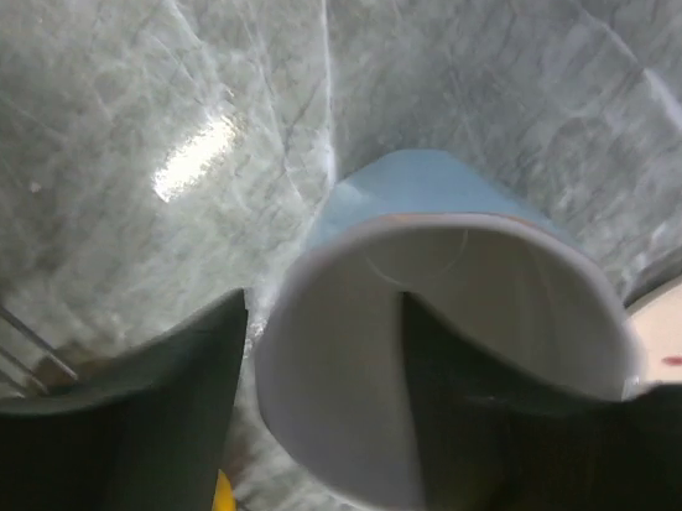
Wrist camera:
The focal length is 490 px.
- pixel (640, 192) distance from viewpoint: 202 mm
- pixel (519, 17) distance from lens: 177 mm
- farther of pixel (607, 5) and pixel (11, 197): pixel (11, 197)
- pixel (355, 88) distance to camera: 189 mm
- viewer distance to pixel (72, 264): 227 mm
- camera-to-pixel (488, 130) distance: 194 mm
